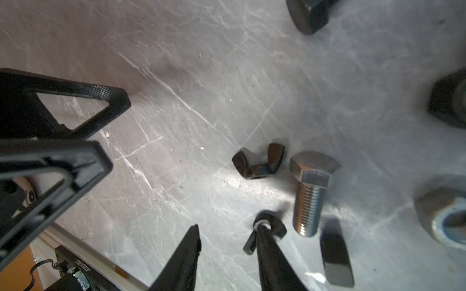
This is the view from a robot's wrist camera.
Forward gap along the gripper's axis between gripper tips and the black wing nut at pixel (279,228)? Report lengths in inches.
Approximately 0.6 in.
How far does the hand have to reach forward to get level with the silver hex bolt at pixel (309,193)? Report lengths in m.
The silver hex bolt at pixel (309,193): 0.010 m.
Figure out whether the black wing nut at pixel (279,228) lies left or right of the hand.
I'd say right.
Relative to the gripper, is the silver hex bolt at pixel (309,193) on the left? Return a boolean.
false
